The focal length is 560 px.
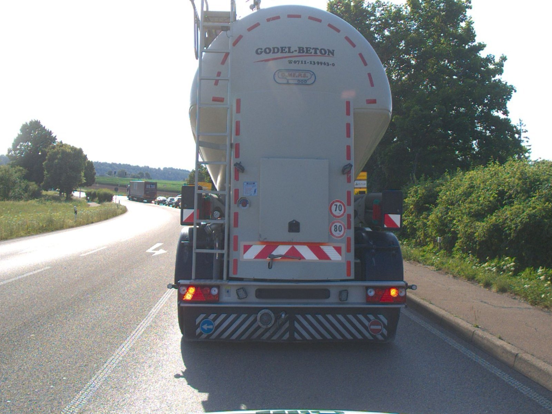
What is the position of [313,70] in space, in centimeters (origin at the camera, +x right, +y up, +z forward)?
(41, 144, 614)

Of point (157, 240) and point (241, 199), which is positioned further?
point (157, 240)

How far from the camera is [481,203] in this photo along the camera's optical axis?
523 inches

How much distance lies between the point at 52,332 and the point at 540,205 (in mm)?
8392

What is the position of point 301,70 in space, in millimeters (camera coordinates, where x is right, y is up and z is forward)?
(278, 1434, 6124)

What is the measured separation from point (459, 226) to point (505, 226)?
3246 mm

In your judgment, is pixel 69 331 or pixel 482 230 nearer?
pixel 69 331

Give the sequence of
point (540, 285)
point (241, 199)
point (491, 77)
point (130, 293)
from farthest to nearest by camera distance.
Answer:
point (491, 77) > point (130, 293) > point (540, 285) > point (241, 199)

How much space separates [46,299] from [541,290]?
303 inches

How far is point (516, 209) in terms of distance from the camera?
10.7m

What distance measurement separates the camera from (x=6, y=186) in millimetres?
70560

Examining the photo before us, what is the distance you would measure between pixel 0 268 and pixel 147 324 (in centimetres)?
671

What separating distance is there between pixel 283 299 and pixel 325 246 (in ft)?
2.25

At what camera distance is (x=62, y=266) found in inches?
507

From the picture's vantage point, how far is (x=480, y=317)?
728 cm

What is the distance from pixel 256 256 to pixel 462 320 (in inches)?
116

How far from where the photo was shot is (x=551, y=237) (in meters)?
10.4

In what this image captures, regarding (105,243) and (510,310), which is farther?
(105,243)

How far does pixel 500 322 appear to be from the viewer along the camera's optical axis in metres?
6.99

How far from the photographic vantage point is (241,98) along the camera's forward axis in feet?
20.1

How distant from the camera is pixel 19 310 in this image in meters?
7.84

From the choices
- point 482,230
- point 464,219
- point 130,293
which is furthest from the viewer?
point 464,219

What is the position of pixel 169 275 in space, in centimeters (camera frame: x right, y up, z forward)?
(-226, -139, 1185)
